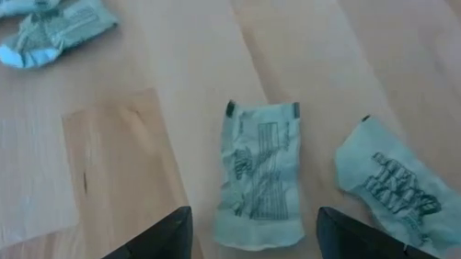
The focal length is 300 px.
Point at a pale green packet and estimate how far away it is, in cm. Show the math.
Pixel: (258, 224)
Edge pixels: (258, 250), (262, 107)
Apparent size = √((262 − 258)² + (250 − 107)²) = 143 px
Real size ≈ 5.6 cm
Depth = focal length × real size / apparent size = 300 × 5.6 / 143 = 11.7 cm
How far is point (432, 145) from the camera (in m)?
0.116
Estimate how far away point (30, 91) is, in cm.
13.2
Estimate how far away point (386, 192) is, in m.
0.106
